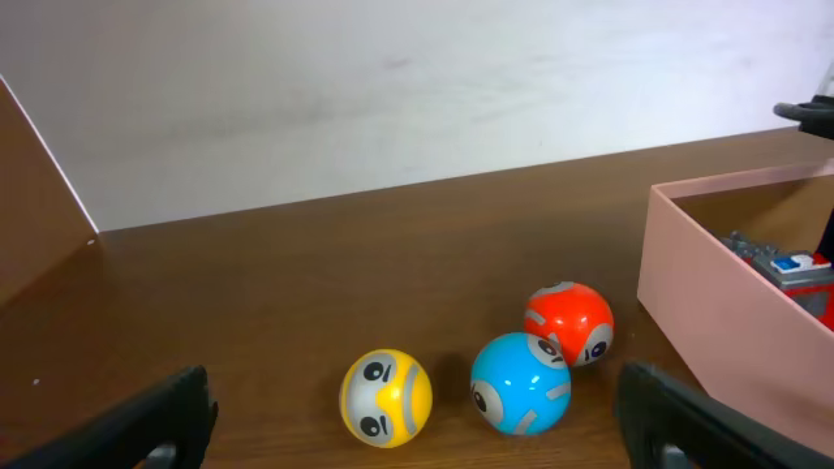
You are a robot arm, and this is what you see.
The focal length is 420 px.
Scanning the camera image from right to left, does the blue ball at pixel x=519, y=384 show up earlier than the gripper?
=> yes
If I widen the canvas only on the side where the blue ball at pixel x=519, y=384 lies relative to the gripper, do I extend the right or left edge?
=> right
